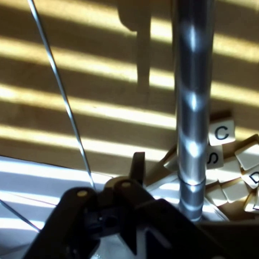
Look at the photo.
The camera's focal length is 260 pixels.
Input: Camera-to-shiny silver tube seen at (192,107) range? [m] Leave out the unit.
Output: 0.136
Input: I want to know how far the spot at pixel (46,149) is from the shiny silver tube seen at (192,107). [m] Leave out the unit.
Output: 0.111
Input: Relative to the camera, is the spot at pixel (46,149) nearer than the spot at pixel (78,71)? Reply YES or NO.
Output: NO.
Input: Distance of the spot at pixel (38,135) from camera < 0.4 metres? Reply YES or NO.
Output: YES.
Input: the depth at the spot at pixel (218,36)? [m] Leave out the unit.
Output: 0.154
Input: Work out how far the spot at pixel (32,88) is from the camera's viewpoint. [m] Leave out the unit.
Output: 0.172
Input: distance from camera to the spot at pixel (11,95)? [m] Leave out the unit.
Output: 0.175
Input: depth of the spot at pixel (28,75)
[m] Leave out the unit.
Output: 0.169
